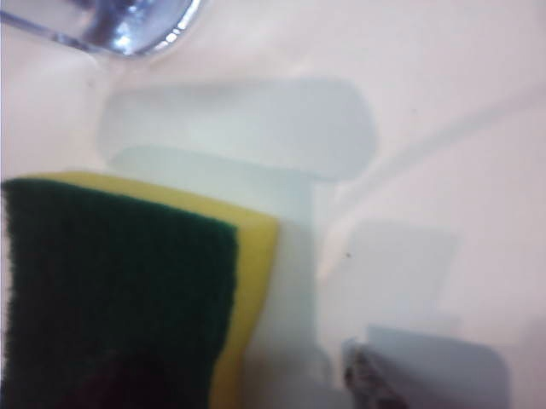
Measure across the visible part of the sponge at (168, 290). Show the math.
Physical size ~ 7.0 cm
Endpoints: (11, 290), (266, 291)
Size in the image = sqrt((266 - 11)**2 + (291 - 290)**2) = 255 px
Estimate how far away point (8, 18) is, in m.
0.143
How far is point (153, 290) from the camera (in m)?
0.089
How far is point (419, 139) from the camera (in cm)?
9.5
